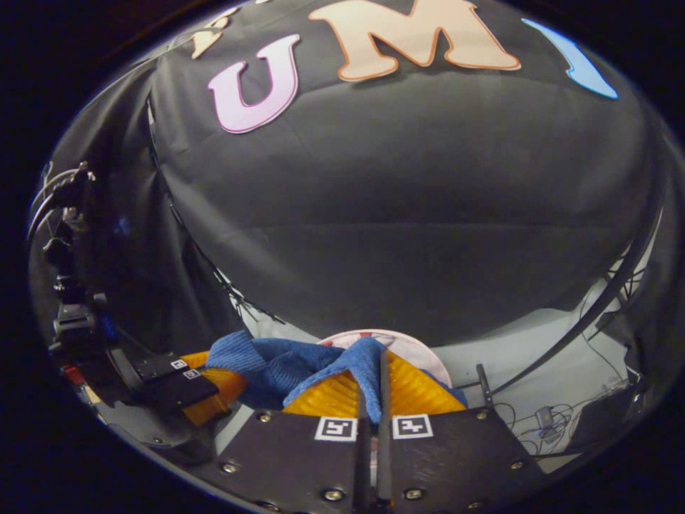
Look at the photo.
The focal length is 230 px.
Please report how much more distance separates the camera from the spot at 458,166 than from the spot at 305,423. Reply in plain English.
Answer:
The spot at 458,166 is farther by 292 millimeters.
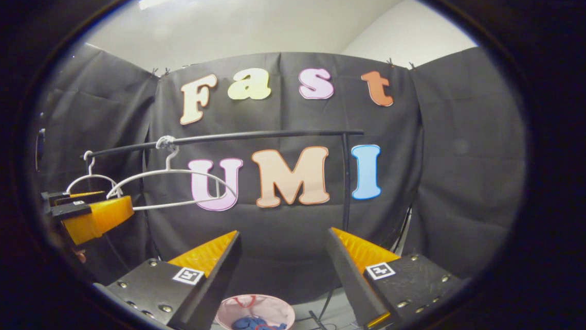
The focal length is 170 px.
Please report how much more distance separates the camera from the spot at 163,95 than from the spot at 205,264. Reply in plain English.
Answer:
The spot at 163,95 is farther by 584 millimeters.
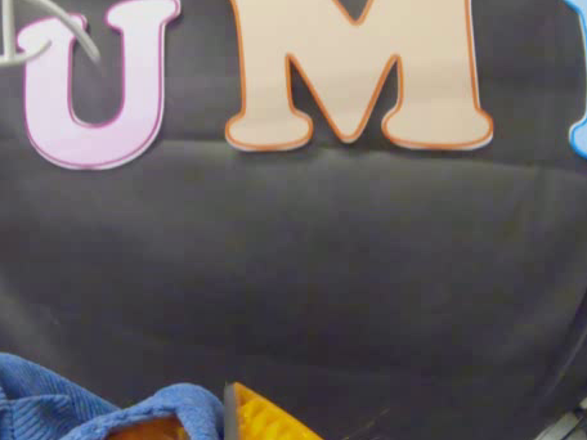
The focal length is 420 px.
Please report how much more distance separates the camera from the spot at 139,281 than from the spot at 411,13. Reply in plain English.
Answer:
The spot at 139,281 is farther by 164 millimeters.
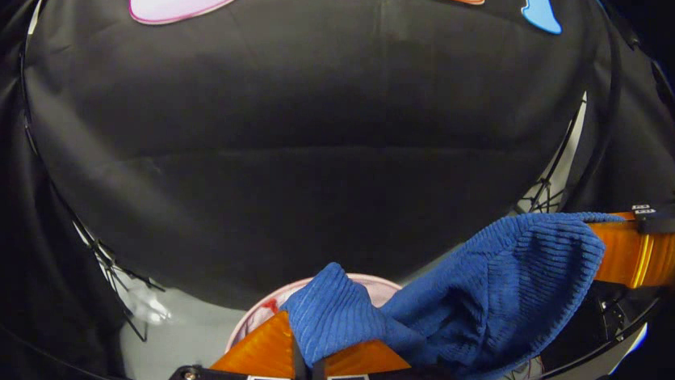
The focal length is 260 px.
Please report how much more distance separates the camera from the spot at 400,221 than from the blue ribbed garment at 494,298. Reply in plain English.
Answer:
The spot at 400,221 is farther by 430 millimeters.
